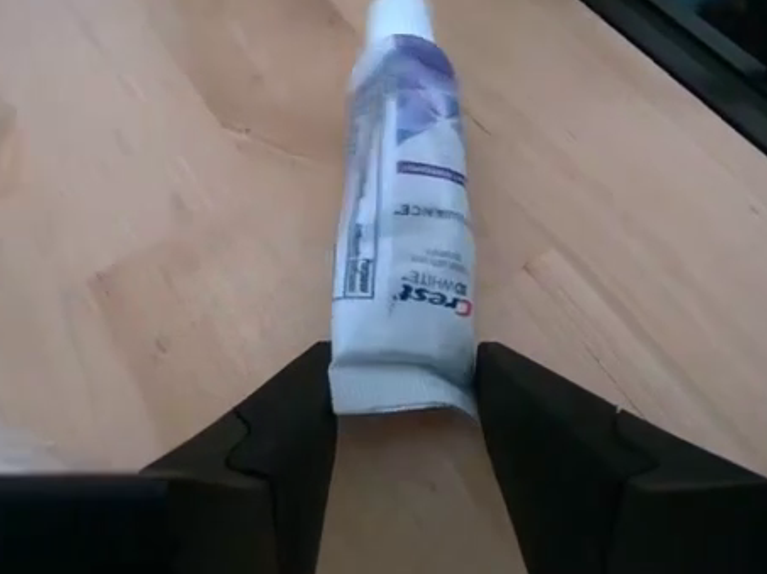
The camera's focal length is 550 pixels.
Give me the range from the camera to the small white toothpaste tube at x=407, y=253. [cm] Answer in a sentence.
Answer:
From the viewpoint of this photo, the small white toothpaste tube is 9.8 cm away.
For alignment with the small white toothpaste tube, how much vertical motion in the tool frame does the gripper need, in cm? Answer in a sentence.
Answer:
In gripper coordinates, the vertical delta from the gripper's pointing axis to the small white toothpaste tube is 2.6 cm up.
